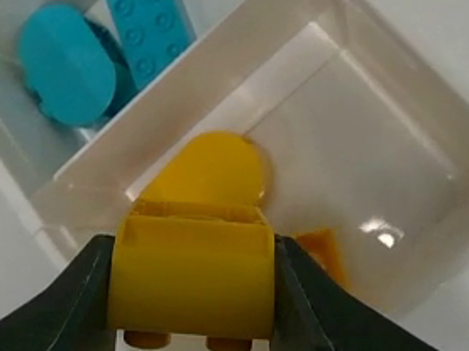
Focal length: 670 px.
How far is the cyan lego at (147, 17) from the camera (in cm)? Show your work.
Actual span ≈ 3.3 cm
Endpoints: (117, 28), (182, 5)
Span in pixels = √((182 - 117)² + (28 - 5)²) = 69 px
Distance from the camera = focal length · actual span / span in pixels = 670 · 3.3 / 69 = 32.0 cm
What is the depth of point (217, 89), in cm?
29.9
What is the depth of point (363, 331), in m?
0.091
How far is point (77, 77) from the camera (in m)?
0.306
